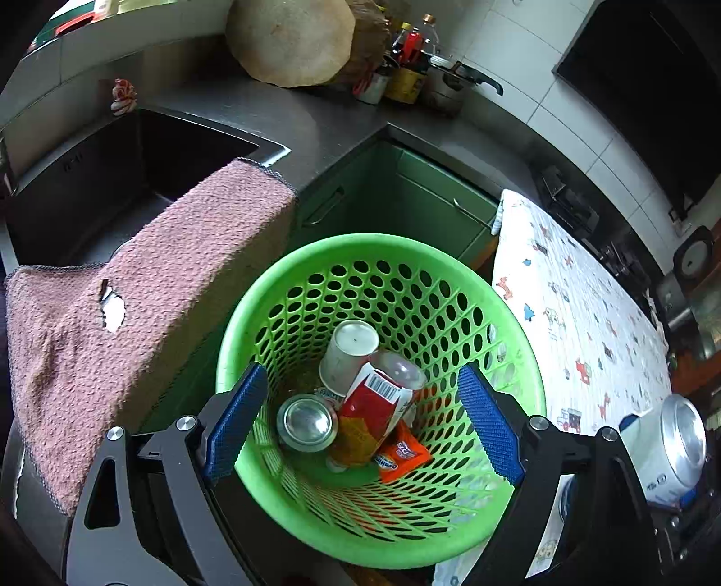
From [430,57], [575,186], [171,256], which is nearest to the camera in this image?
[171,256]

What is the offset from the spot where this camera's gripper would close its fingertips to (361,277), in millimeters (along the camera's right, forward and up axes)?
(-2, 140, 48)

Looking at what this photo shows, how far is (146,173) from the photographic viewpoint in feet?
1.34

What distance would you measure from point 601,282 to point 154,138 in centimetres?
97.9

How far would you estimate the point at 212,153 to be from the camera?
343 mm

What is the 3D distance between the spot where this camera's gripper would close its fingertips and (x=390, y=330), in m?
0.22

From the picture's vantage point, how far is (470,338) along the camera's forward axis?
288 mm

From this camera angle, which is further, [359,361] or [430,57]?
[430,57]

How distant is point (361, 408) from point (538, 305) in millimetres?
255

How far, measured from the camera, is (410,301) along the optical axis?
12.28 inches

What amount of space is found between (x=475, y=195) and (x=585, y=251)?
32.0 cm

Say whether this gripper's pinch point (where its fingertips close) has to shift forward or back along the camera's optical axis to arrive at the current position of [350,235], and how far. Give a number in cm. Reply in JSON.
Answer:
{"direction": "forward", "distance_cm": 10.4}

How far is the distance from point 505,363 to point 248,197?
31.6 centimetres

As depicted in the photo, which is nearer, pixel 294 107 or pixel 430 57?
pixel 294 107

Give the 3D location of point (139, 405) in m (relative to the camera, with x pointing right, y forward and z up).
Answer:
(-0.167, 0.144, -0.085)

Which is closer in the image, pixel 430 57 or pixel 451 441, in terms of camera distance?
pixel 451 441

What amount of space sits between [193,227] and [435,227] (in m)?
0.58

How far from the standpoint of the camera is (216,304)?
22.0 centimetres

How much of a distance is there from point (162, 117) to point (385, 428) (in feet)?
1.92

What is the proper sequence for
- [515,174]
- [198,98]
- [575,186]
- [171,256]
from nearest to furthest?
1. [171,256]
2. [198,98]
3. [515,174]
4. [575,186]

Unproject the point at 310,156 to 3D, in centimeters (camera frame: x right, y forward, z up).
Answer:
(-7.3, 34.6, 18.6)

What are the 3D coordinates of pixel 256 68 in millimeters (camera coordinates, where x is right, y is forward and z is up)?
(-254, 465, 529)

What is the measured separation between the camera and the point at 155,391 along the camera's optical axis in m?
0.16

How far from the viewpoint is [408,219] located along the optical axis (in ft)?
2.25

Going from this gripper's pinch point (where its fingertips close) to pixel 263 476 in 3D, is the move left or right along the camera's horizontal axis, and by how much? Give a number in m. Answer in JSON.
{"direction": "left", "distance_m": 0.053}

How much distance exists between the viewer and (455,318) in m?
0.29

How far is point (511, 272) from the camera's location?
38.2 cm
